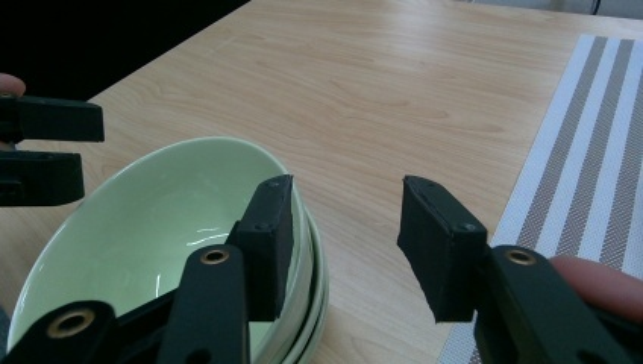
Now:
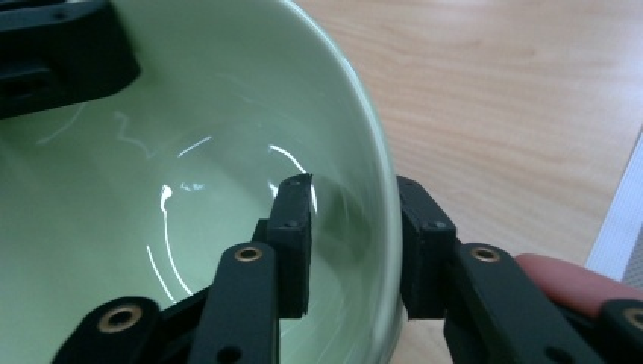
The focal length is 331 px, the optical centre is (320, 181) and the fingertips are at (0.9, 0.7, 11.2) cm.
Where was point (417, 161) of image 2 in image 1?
[352, 198]
